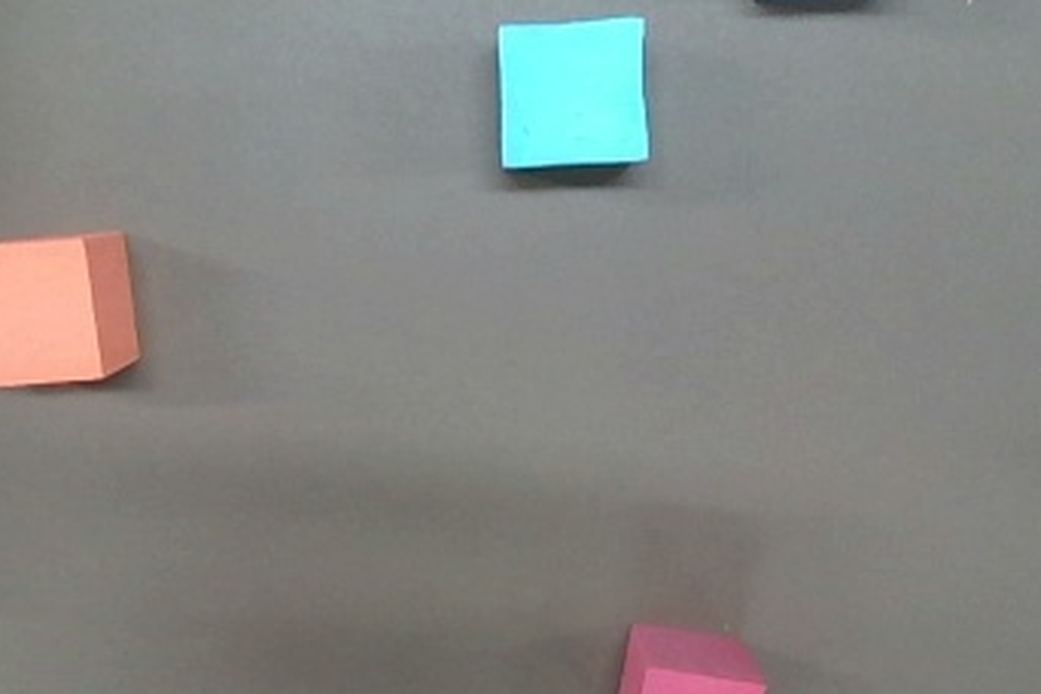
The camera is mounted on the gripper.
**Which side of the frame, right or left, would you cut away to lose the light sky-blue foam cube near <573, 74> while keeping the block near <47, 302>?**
right

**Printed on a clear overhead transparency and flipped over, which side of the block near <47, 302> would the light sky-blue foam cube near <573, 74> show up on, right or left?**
left

